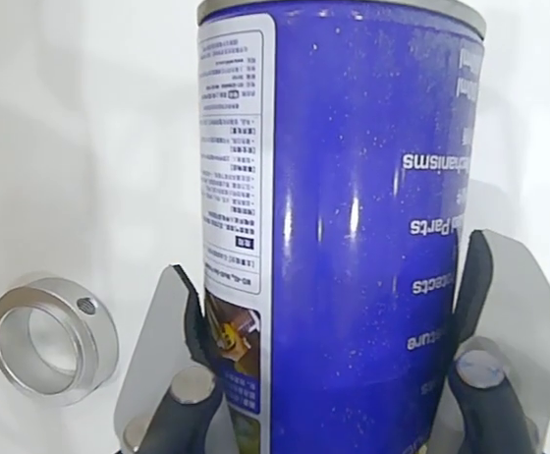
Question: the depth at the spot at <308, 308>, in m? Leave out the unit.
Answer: 0.084

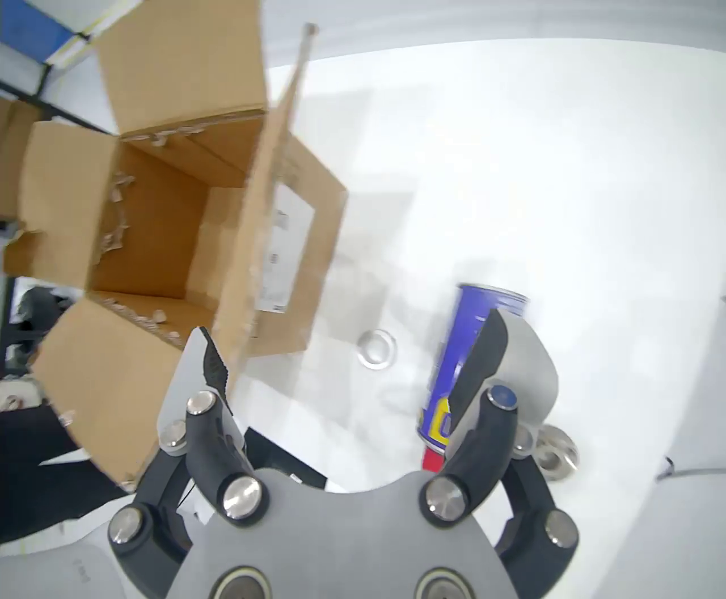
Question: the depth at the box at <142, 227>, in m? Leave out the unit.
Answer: 0.412

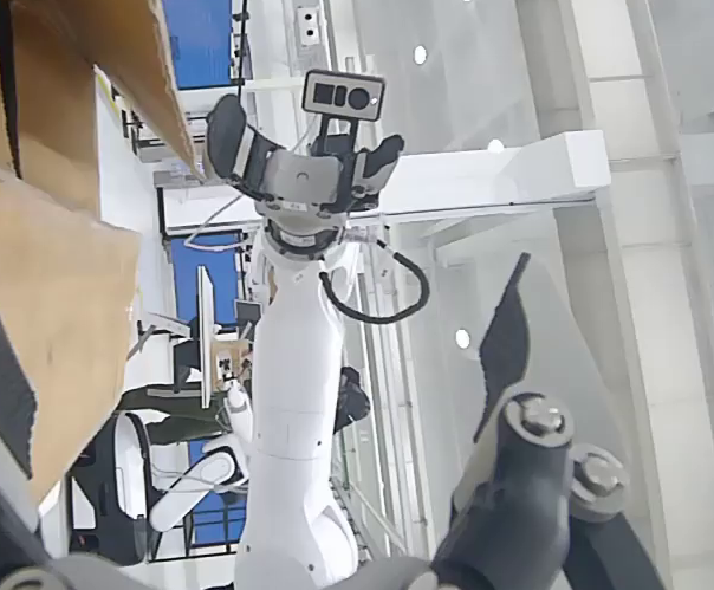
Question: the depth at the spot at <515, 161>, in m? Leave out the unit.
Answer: 7.632

